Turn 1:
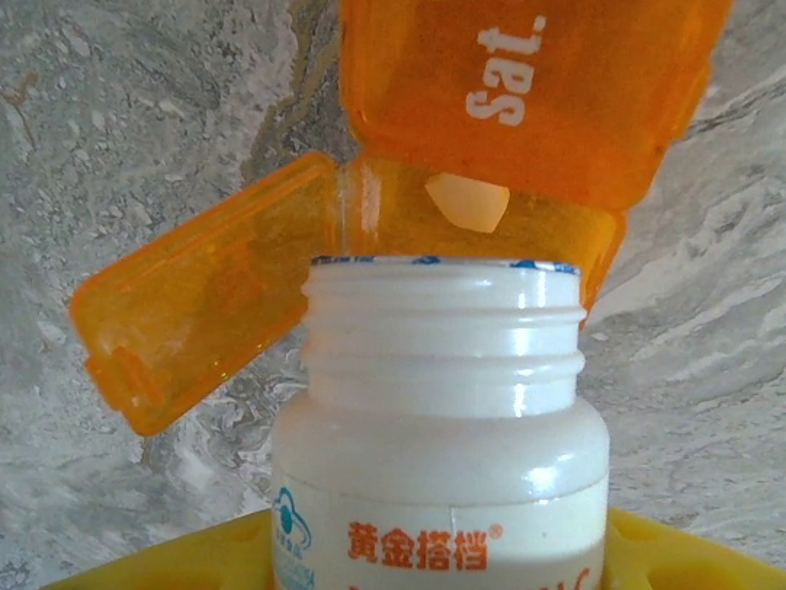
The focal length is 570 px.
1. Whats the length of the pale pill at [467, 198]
0.4 inches.
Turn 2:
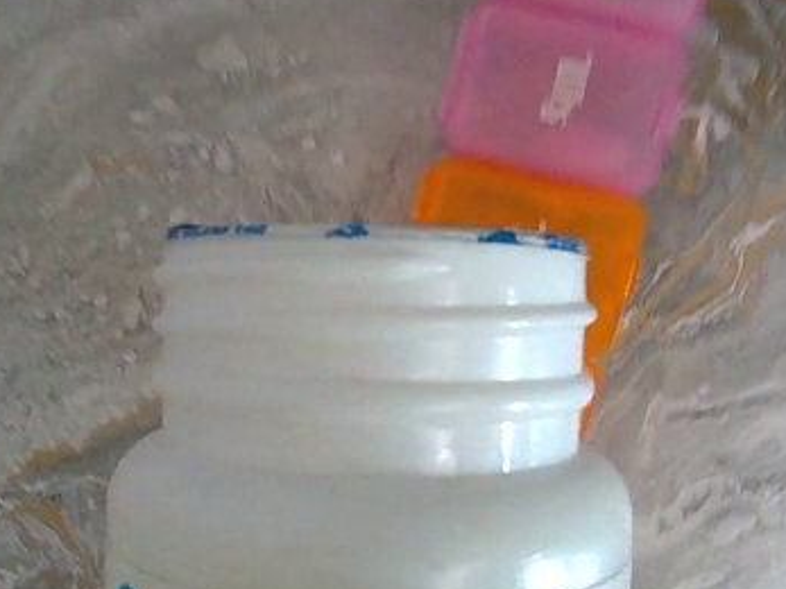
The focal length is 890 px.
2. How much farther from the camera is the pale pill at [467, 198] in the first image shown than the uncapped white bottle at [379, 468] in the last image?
0.8 inches.
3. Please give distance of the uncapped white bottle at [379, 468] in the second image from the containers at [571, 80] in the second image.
4.6 inches.
